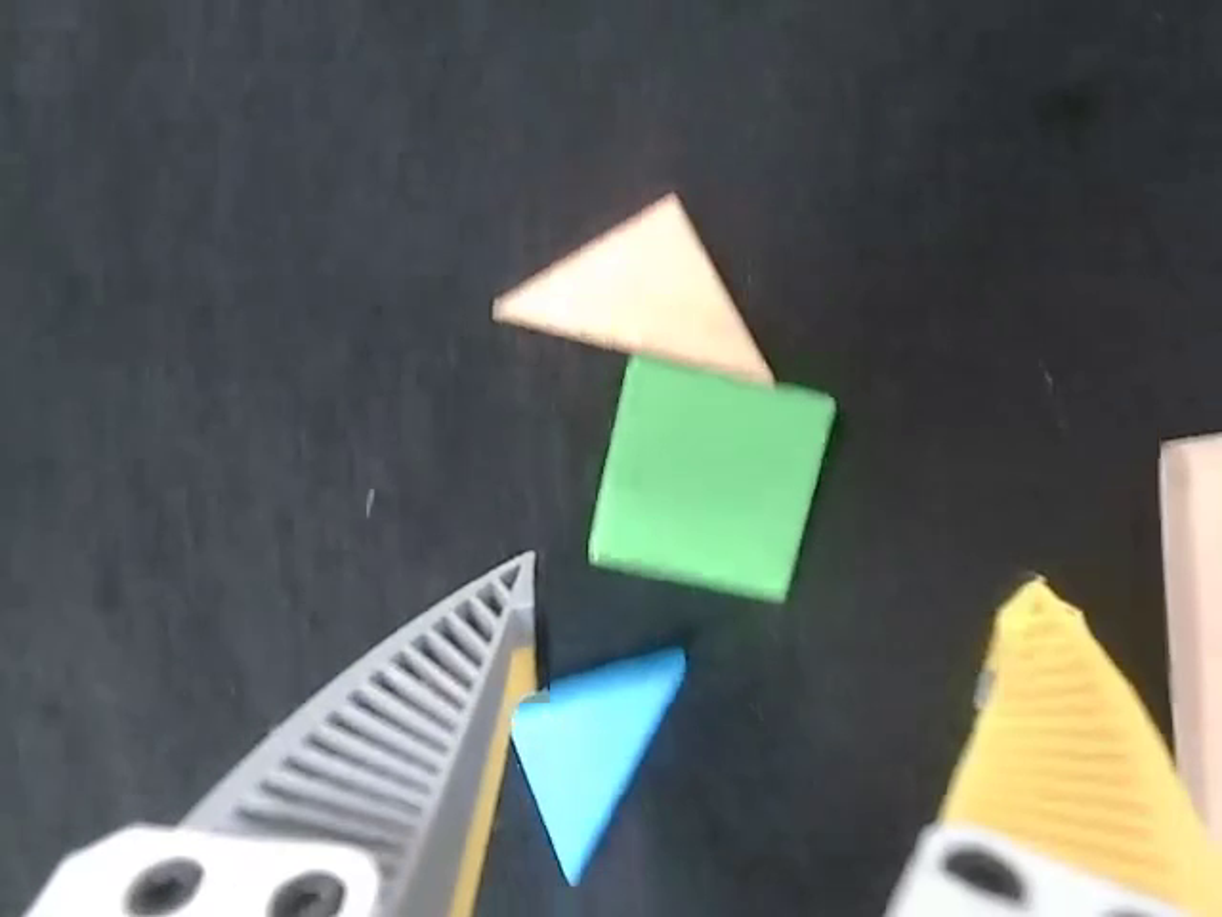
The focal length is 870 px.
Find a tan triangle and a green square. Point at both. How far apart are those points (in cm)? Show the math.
Tan triangle: at (638, 291), depth ≈ 14.3 cm
Green square: at (711, 472), depth ≈ 14.6 cm
Offset in the image plane ≈ 3.2 cm
Depth offset = 14.6 - 14.3 = 0.3 cm
Distance = √(offset in the image plane² + depth offset²) = √(3.2² + 0.3²) = 3.2 cm
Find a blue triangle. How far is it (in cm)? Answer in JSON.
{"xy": [579, 740], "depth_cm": 15.8}
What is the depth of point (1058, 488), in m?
0.150
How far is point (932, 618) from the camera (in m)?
0.155
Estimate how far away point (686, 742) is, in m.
0.161
